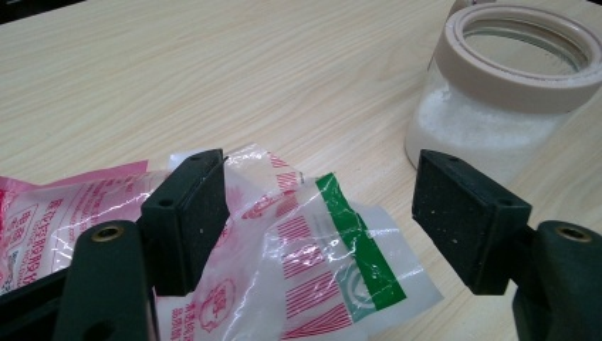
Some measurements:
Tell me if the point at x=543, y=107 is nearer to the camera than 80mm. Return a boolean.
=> false
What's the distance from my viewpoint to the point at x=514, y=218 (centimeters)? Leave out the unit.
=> 7.0
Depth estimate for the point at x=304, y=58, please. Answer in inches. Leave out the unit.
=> 12.1
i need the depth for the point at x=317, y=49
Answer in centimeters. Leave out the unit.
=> 31.8
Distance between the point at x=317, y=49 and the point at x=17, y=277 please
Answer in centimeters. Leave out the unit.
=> 28.9
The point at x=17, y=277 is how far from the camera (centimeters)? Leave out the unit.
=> 13.6
